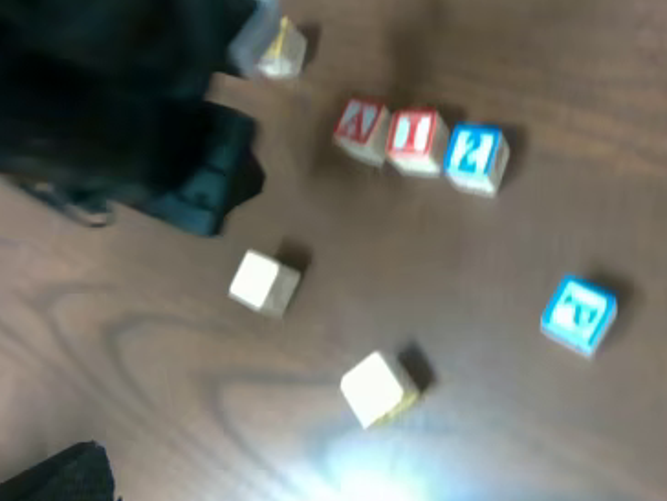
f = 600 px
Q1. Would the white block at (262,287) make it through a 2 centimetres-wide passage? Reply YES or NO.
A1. NO

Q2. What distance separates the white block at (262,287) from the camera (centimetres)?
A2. 39.4 centimetres

